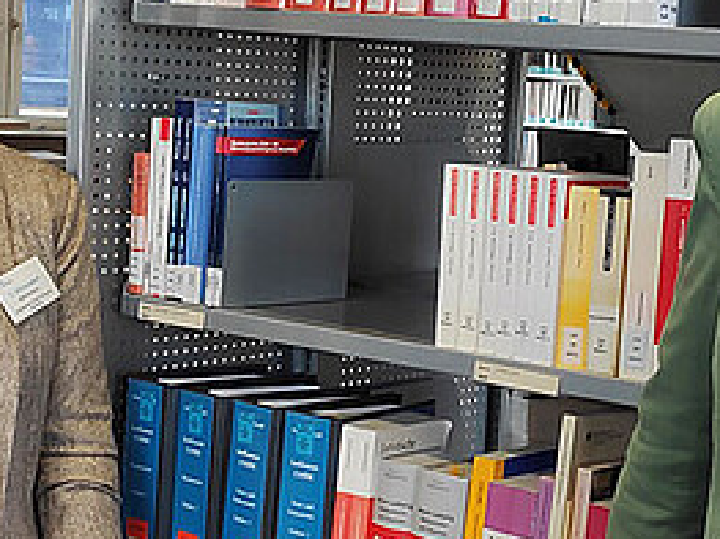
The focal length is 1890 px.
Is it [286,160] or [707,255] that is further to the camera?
[286,160]

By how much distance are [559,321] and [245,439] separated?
2.08 feet

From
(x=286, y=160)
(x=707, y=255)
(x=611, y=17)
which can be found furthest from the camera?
(x=286, y=160)

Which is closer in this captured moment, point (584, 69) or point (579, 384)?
point (579, 384)

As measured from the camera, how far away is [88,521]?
8.56 feet

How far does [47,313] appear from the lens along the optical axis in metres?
2.58

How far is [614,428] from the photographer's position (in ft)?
8.74

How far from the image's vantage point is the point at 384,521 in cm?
281

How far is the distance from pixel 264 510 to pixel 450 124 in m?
0.94

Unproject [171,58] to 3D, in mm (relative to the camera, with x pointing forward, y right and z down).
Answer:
(3184, -311, -350)

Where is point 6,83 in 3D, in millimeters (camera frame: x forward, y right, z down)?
(13538, -2451, -1304)

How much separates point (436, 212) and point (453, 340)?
0.83 metres

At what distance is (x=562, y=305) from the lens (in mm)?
2550

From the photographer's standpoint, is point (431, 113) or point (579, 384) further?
point (431, 113)

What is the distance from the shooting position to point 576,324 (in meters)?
2.53

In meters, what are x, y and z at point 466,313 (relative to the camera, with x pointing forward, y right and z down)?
(2.67, 0.15, 0.06)

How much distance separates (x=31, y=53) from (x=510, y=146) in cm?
1065

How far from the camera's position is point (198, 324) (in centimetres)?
296

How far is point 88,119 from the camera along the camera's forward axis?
3.06 metres

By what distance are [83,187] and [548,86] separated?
0.94m

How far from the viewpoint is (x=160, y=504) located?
308 centimetres

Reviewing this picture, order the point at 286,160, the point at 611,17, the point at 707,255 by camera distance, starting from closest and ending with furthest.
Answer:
the point at 707,255 → the point at 611,17 → the point at 286,160

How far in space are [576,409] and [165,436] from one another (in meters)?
0.67
